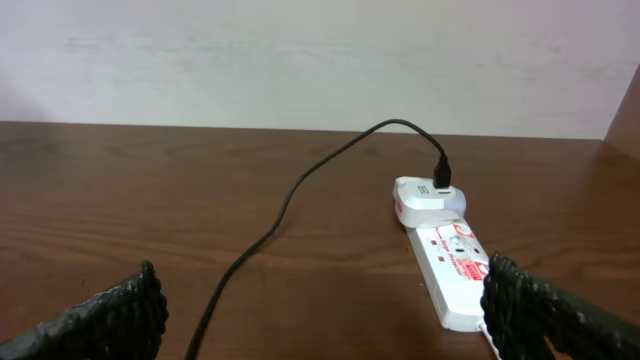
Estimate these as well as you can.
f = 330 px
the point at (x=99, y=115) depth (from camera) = 23.9 in
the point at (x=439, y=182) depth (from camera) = 13.5 in
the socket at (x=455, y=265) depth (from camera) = 11.6 in
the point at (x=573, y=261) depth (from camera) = 13.3 in
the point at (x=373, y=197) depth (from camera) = 16.9 in
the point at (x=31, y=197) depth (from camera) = 16.5 in
